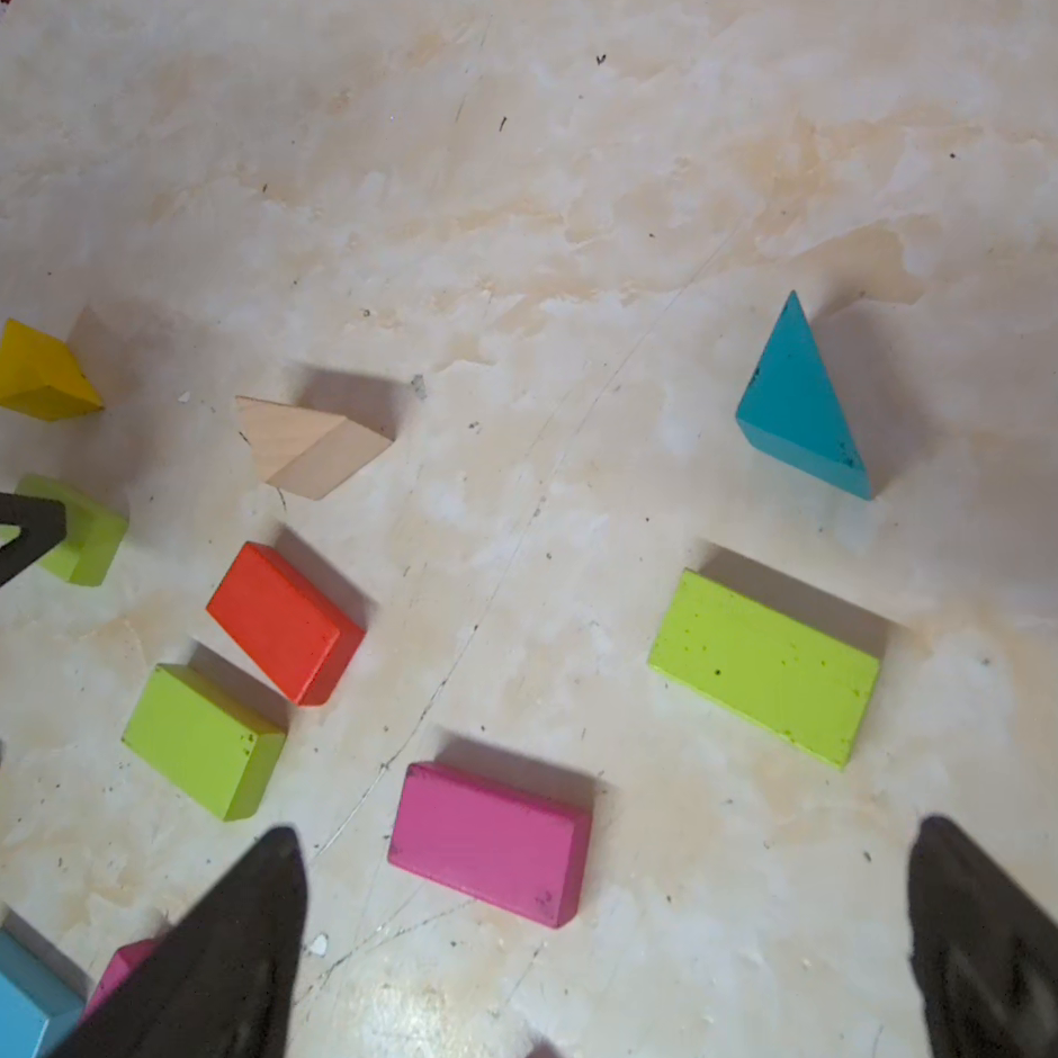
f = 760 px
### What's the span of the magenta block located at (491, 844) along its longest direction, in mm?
62

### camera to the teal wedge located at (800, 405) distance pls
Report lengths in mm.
213

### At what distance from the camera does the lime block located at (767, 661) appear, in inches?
8.3

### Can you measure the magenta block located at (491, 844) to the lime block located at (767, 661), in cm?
9.7

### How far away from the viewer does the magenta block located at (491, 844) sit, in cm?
22.6

